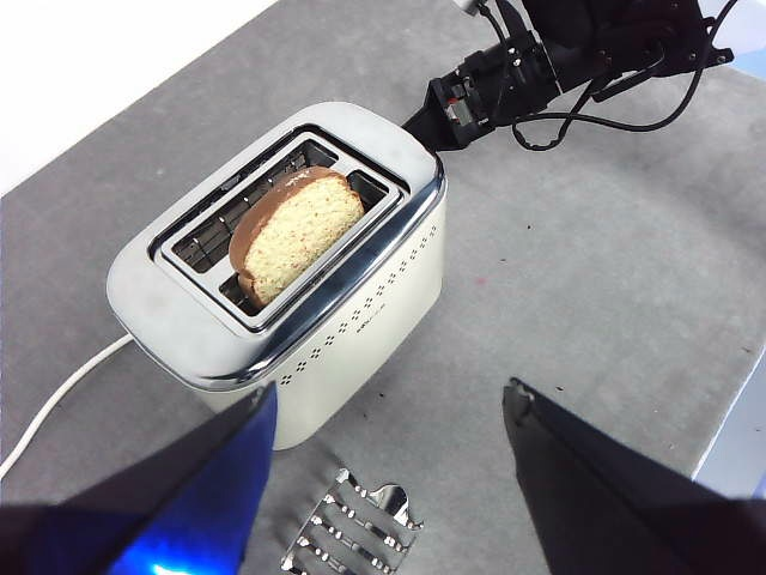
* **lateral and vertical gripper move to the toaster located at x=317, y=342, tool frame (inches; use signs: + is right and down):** [-2.0, 3.7]
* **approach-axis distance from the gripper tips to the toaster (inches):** 8.8
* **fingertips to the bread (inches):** 10.2
